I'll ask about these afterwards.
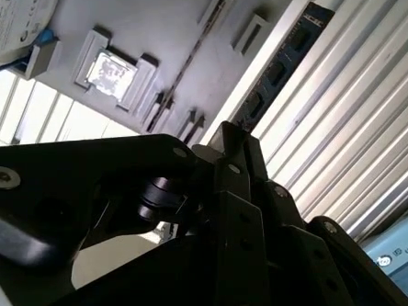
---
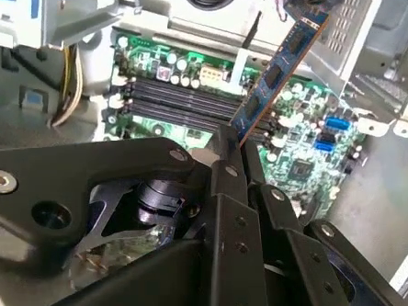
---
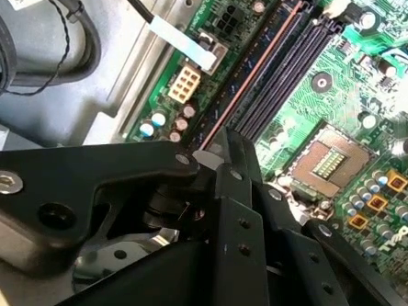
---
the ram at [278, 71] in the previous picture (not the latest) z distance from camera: 6 in
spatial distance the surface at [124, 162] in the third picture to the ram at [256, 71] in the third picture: 4 in
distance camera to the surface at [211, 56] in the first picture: 13 in
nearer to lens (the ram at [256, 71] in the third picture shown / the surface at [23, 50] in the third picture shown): The ram at [256, 71] in the third picture shown
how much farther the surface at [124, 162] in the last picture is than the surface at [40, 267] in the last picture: 1 in
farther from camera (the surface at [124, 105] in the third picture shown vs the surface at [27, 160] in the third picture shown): The surface at [124, 105] in the third picture shown
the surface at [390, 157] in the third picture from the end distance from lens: 15 in
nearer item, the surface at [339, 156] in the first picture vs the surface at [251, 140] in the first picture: The surface at [251, 140] in the first picture
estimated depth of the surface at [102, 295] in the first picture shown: 3 in
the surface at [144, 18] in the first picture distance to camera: 13 in
